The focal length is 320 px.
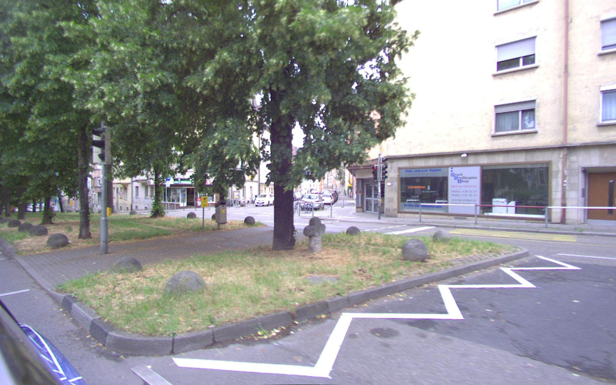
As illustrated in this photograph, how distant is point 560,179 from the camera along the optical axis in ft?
46.2

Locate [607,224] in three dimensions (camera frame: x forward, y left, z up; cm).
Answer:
(1354, -1287, -137)

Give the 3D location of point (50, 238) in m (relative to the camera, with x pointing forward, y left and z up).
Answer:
(10.23, 8.06, -1.45)

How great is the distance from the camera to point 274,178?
309 inches

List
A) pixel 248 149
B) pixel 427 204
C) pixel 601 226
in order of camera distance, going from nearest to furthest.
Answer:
1. pixel 248 149
2. pixel 601 226
3. pixel 427 204

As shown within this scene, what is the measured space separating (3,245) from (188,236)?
17.0 feet

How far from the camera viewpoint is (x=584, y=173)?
13641 millimetres

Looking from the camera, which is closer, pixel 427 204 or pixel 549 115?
pixel 549 115

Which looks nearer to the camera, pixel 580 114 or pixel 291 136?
pixel 291 136

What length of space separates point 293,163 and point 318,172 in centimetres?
50

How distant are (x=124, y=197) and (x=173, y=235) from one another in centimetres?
4588

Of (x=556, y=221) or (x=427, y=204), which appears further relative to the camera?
(x=427, y=204)

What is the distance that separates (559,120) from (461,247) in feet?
35.3

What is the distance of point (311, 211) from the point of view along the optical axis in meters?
27.9

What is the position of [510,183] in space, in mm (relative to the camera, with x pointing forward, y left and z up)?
(19338, -12530, 438)

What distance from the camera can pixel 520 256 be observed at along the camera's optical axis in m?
6.90

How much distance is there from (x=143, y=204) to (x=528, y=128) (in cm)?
4431

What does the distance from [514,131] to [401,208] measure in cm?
667

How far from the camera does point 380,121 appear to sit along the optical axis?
799 centimetres

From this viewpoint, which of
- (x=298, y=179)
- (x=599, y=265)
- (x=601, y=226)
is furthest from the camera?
(x=601, y=226)

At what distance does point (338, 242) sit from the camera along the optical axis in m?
9.00

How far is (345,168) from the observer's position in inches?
250

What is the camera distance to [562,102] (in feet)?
46.2
